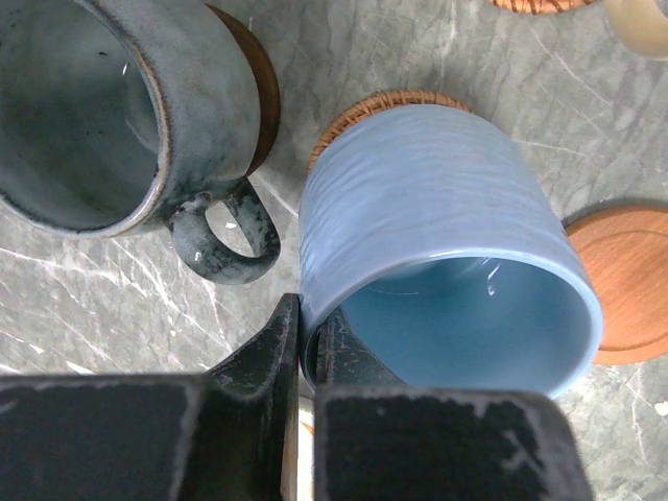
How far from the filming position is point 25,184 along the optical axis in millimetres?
150

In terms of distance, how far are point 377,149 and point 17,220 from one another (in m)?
0.25

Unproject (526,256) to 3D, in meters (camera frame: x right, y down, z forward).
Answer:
(0.047, 0.001, 0.100)

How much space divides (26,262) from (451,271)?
0.893 ft

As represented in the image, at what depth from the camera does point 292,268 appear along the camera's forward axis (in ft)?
0.79

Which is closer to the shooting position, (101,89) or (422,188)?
(422,188)

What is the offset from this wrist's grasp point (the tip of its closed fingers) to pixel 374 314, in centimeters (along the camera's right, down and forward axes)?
(1.8, 0.9, 3.9)

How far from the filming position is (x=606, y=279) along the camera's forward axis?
206 millimetres

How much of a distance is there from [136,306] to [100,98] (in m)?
0.14

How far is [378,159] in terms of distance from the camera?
133 mm

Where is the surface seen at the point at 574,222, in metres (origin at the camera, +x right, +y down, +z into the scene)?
(0.121, -0.015, 0.202)

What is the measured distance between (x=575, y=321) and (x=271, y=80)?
163 millimetres

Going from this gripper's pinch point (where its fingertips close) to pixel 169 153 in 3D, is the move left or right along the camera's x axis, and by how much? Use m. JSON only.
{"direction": "left", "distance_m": 0.051}

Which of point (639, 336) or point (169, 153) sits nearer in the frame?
point (169, 153)

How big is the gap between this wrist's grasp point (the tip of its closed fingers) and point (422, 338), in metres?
0.05

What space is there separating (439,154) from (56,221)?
0.442ft

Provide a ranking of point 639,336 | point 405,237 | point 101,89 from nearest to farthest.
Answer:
point 405,237 → point 101,89 → point 639,336

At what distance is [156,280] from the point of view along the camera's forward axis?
0.850 feet

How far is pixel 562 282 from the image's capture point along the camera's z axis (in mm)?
126

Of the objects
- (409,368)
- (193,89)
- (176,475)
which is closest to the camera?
(176,475)

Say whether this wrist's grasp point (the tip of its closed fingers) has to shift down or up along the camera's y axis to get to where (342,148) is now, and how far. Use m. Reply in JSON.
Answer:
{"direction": "up", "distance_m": 0.057}

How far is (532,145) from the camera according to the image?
193 millimetres

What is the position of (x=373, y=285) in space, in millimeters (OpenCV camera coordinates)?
(20, 16, 200)

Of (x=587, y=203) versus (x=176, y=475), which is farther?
(x=587, y=203)

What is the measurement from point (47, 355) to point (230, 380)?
30.7 cm

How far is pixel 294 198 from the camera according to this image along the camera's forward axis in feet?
0.73

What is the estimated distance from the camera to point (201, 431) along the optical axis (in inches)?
1.41
